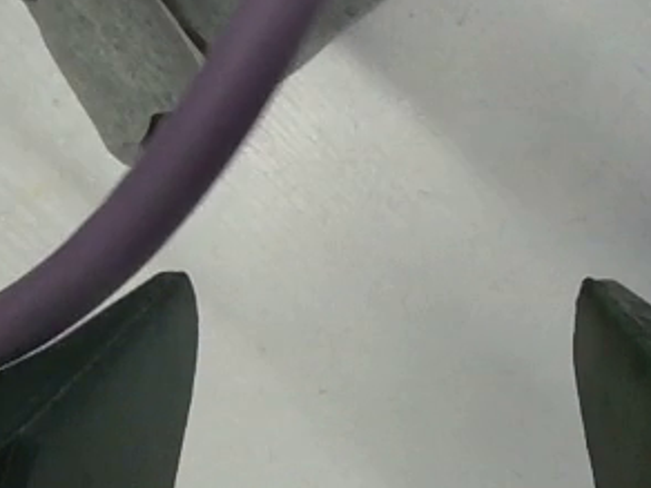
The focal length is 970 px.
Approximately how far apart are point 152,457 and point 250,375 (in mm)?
190

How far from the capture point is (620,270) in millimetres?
281

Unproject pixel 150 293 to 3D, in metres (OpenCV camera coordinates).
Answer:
(-0.023, 0.006, 0.135)

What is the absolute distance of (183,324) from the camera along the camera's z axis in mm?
143

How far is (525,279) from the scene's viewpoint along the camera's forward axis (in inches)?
11.32

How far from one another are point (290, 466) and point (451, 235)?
0.094 meters

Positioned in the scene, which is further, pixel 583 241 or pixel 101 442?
pixel 583 241

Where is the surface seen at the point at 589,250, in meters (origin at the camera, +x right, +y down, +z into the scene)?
(0.078, 0.002, 0.281)

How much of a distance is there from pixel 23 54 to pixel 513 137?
152mm

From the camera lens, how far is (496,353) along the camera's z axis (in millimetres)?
296

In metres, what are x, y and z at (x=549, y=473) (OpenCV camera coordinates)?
(0.070, 0.071, 0.302)

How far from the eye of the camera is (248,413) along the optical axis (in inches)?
12.51

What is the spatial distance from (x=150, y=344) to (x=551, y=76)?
181 millimetres

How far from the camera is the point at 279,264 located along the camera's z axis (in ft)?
0.993

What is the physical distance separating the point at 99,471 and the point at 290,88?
7.77 inches

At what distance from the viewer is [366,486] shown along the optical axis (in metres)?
0.316

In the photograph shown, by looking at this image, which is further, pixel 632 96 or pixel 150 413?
pixel 632 96

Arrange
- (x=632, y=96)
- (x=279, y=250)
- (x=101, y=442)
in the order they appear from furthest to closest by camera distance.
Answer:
1. (x=279, y=250)
2. (x=632, y=96)
3. (x=101, y=442)

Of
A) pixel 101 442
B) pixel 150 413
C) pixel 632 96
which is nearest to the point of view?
pixel 101 442

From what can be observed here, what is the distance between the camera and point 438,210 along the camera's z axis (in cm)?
28.8

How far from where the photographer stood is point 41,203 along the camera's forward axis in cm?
31.4

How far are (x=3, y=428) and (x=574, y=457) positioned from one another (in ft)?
0.789

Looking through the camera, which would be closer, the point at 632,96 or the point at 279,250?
the point at 632,96
